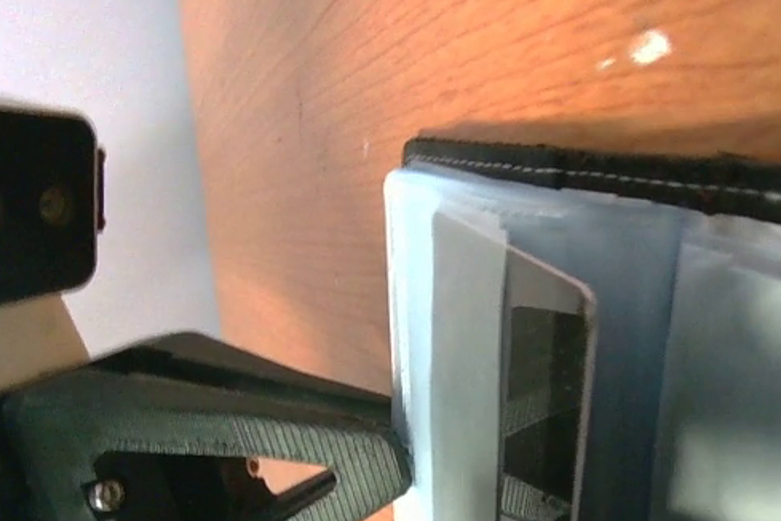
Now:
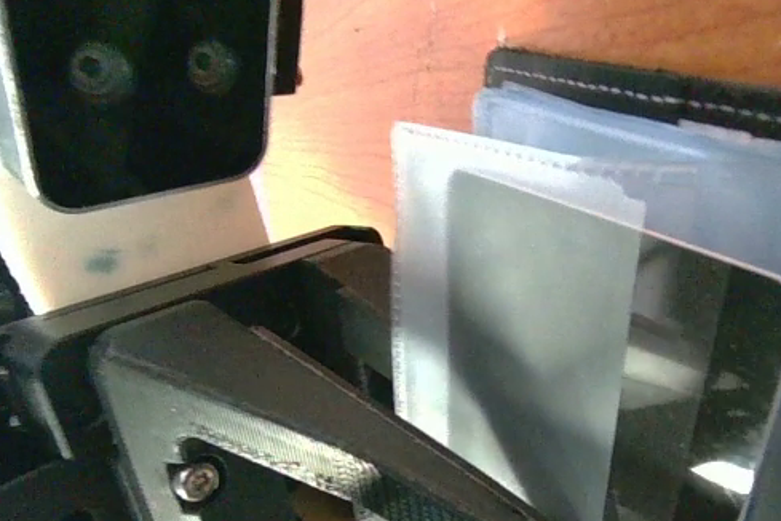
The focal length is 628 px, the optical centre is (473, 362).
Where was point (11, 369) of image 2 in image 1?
out of view
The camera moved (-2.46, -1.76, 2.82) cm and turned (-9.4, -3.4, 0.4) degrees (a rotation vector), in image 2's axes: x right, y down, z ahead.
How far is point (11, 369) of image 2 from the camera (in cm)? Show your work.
Same point in image 1: out of view, so can't triangulate
Estimated depth ≈ 9.9 cm
